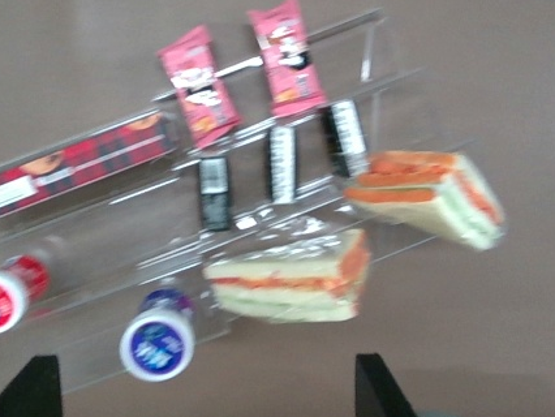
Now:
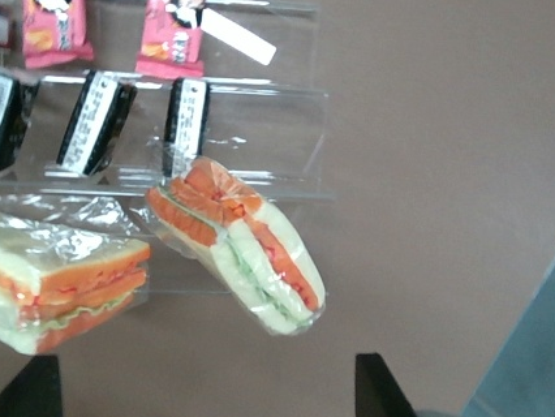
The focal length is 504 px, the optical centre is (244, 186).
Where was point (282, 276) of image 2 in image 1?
[476, 205]
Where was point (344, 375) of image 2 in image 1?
[523, 280]
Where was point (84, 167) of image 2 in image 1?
[291, 196]
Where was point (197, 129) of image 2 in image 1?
[357, 135]
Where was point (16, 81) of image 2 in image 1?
[224, 157]
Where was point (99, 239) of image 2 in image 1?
[330, 237]
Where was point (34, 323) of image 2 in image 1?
[344, 297]
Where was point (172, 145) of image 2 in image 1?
[342, 154]
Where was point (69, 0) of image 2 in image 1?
[213, 88]
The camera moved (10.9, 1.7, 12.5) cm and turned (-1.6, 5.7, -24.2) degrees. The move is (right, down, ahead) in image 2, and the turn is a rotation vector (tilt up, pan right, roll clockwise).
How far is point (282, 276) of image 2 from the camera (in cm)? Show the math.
Same point in image 1: (476, 205)
Lens distortion: small
Corrected for the turn = (476, 205) rotated by (1.6, -5.7, 24.2) degrees = (395, 270)
Parallax in x = 395 - 282 = 113 px
Pixels from centre = 395 - 244 = 151 px
Depth = (focal length * move right - pixels from centre * move ahead) / parallax = (504 * 10.9 - 151 * 12.5) / 113 = (5493.6 - 1887.5) / 113 = 3606.1 / 113 = 31.9 cm
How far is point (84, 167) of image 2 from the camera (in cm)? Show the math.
Same point in image 1: (291, 196)
Lens distortion: small
Corrected for the turn = (291, 196) rotated by (1.6, -5.7, 24.2) degrees = (237, 190)
Parallax in x = 237 - 84 = 153 px
Pixels from centre = 237 - 244 = -7 px
Depth = (focal length * move right - pixels from centre * move ahead) / parallax = (504 * 10.9 - (-7) * 12.5) / 153 = (5493.6 - (-87.5)) / 153 = 5581.1 / 153 = 36.5 cm
